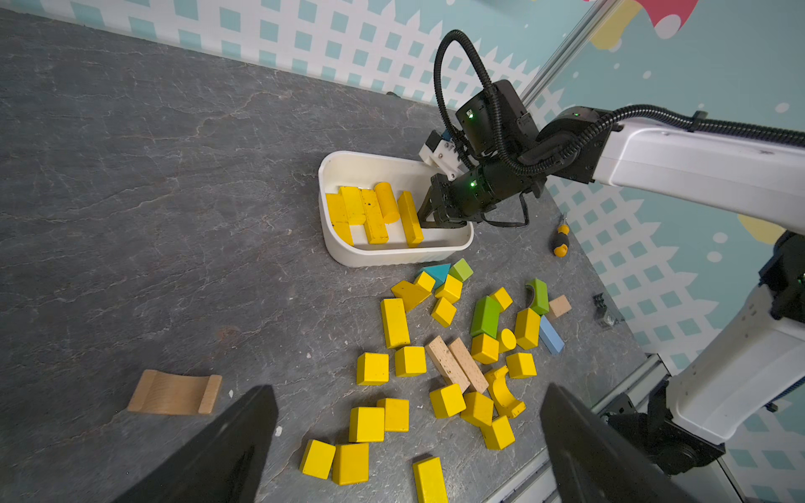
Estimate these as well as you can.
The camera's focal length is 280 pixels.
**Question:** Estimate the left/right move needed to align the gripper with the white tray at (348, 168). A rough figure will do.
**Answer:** left: 86 mm

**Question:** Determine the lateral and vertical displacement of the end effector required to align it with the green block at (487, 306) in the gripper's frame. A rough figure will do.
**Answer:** right: 133 mm, down: 199 mm

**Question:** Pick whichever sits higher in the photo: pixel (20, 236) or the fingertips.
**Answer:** pixel (20, 236)

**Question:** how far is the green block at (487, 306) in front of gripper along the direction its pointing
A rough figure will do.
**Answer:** 299 mm

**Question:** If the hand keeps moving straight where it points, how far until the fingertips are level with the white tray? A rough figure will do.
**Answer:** 365 mm

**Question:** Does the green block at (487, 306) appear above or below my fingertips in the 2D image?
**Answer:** above

